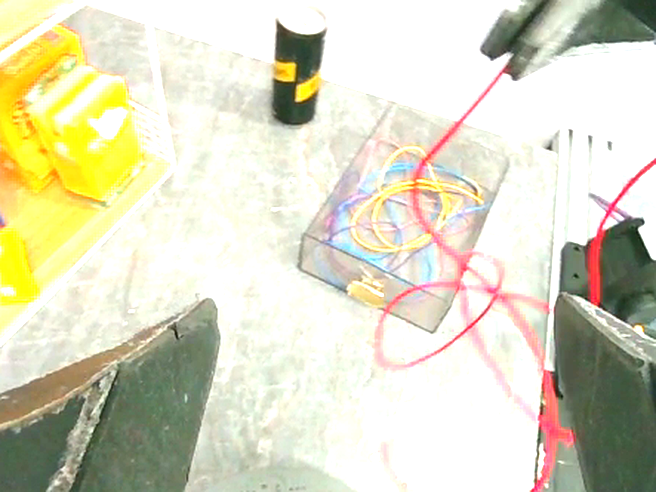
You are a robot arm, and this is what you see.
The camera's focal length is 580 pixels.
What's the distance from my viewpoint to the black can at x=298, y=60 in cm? That's 64.1 cm.
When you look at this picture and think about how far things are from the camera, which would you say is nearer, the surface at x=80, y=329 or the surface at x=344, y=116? That would be the surface at x=80, y=329.
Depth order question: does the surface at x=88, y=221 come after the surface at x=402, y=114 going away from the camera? no
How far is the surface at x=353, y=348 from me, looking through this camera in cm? That's 58.0 cm.
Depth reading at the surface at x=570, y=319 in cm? The surface at x=570, y=319 sits about 13.1 cm away.
